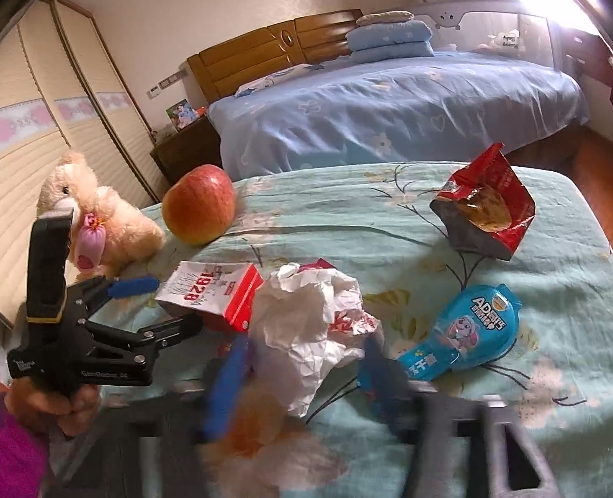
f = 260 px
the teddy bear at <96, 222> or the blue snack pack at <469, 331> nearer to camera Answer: The blue snack pack
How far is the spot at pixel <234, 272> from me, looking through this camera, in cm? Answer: 18.7 centimetres
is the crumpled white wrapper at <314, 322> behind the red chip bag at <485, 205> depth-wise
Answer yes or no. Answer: No
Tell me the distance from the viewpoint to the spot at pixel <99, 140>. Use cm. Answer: 101.0 centimetres
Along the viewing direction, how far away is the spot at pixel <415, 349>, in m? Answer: 0.123 metres
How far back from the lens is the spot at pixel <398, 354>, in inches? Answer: 5.1 inches
